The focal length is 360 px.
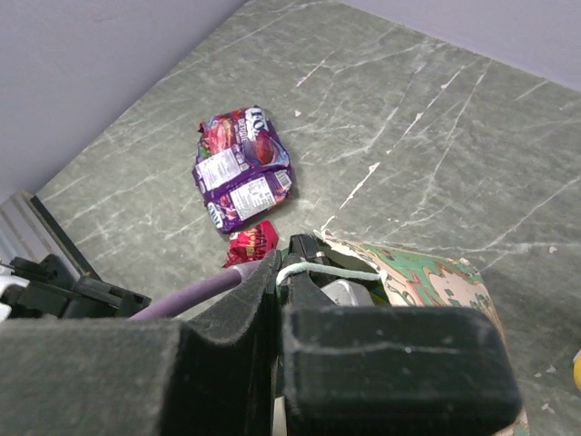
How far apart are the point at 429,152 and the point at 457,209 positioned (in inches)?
4.08

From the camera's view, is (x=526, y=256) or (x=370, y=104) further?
(x=370, y=104)

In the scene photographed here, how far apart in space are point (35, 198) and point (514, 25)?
0.898 m

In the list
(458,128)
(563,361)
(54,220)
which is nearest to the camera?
(563,361)

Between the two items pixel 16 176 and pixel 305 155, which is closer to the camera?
pixel 305 155

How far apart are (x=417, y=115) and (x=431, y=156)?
0.082 metres

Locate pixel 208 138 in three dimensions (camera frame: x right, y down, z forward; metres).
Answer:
(-0.152, -0.131, 0.607)

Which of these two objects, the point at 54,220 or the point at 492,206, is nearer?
the point at 492,206

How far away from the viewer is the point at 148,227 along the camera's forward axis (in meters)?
0.604

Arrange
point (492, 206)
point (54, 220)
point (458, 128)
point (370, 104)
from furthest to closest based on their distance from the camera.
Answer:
point (54, 220) → point (370, 104) → point (458, 128) → point (492, 206)

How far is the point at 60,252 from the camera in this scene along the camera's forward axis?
0.619 meters

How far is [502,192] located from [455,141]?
10.5 cm

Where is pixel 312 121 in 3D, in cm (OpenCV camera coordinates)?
(2.7, -16.4, 62.3)

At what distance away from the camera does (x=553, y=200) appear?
0.480 m

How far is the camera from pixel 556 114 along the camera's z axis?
531 mm

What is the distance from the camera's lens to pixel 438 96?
58.9 cm

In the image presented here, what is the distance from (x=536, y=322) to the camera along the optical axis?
42.5 cm

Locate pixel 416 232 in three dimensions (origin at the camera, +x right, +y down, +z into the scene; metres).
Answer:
(0.168, 0.023, 0.502)

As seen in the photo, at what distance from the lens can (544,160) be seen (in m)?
0.506

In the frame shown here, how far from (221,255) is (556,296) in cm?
45.2

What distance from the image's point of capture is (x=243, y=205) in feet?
1.789

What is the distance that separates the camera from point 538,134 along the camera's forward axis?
523mm

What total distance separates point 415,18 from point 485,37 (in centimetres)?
13.2
